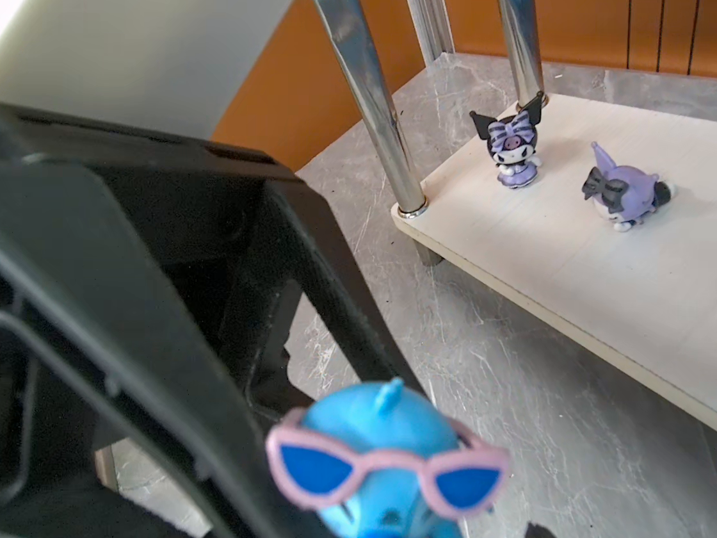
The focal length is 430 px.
The blue creature seen at [388, 509] and the surface at [82, 180] are 6.2 centimeters apart.
The camera is separated from the surface at [82, 180] by 6.7 centimeters.
Looking through the camera, the blue creature seen at [388, 509] is about 5.3 centimeters away.
Between the surface at [233, 182] and the surface at [694, 33], the distance is 58.6 centimeters.
The camera sees the surface at [233, 182] at a depth of 9.9 centimeters.
